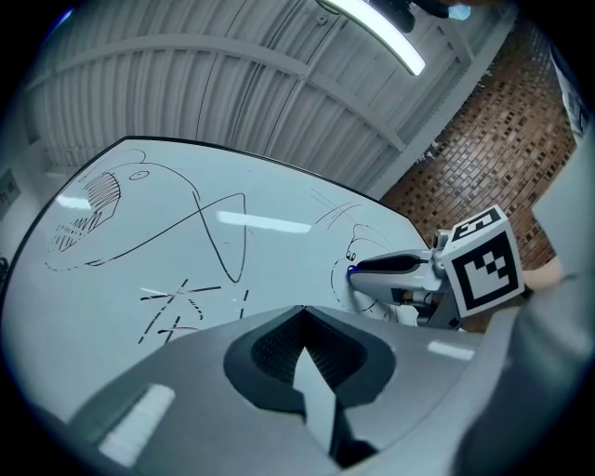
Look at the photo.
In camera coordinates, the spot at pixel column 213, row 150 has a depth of 11.0 in.
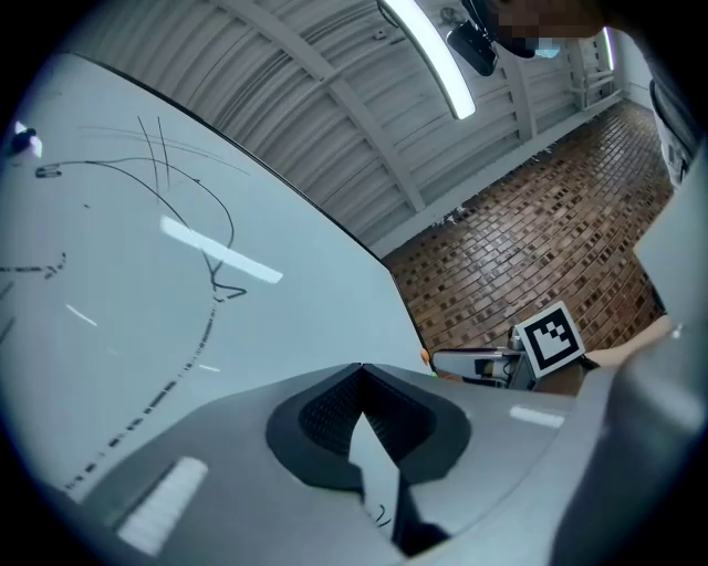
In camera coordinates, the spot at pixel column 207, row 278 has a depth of 3.7 in.
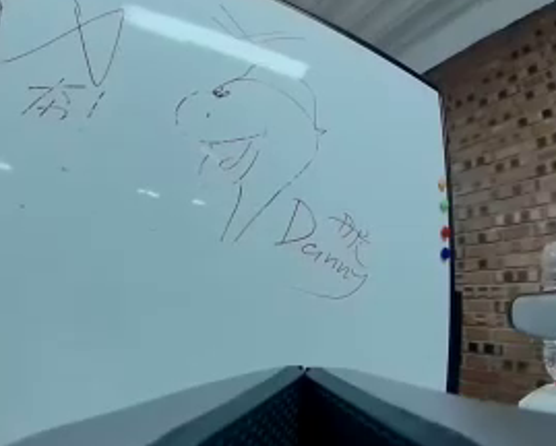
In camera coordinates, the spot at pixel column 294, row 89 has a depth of 22.0 in.
